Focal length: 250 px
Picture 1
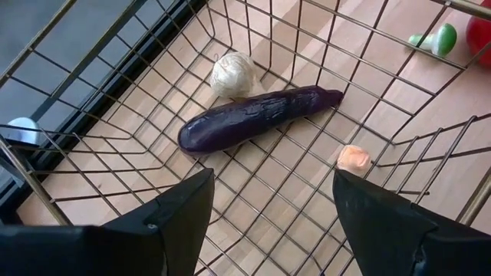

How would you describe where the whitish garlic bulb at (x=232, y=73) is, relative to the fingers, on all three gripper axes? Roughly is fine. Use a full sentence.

The fingertips will meet the whitish garlic bulb at (x=232, y=73) after a gripper-frame move of 26 mm left, 34 mm up and 148 mm forward.

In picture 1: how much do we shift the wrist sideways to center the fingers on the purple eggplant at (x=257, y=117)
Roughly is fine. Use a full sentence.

I need to move sideways to line up with the purple eggplant at (x=257, y=117), and the move is 2 mm left.

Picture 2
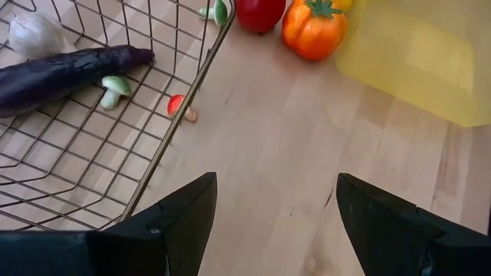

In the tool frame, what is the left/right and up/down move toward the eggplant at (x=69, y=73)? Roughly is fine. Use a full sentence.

Lining the jaws up with the eggplant at (x=69, y=73) requires a translation of 184 mm left and 35 mm up.

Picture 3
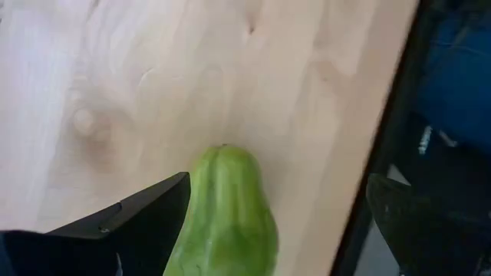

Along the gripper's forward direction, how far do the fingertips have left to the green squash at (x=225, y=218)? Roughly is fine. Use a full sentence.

Projected onto the approach axis, the distance from the fingertips to the green squash at (x=225, y=218) comes to 21 mm.

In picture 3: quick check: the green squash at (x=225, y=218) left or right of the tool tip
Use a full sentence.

To line up with the green squash at (x=225, y=218), the gripper must shift left.

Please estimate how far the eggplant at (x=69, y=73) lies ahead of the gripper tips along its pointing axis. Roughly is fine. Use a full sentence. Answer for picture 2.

Depth-wise, along the approach, the eggplant at (x=69, y=73) lies in front of the fingers by 150 mm.

